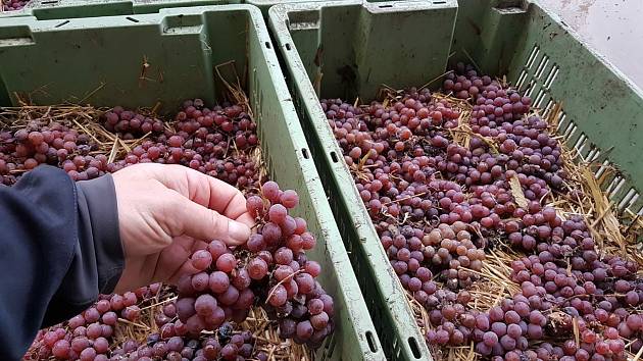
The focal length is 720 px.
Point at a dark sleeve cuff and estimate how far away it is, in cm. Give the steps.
Location: (103, 228)
Opposite edges: (96, 178), (112, 291)
Span in pixels = sqrt((112 - 96)^2 + (291 - 178)^2) = 114 px
Real span ≈ 9.4 cm
Depth = focal length * real span / span in pixels = 720 * 9.4 / 114 = 59.4 cm
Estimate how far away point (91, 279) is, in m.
0.585
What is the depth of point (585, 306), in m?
0.834
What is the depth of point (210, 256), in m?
0.602
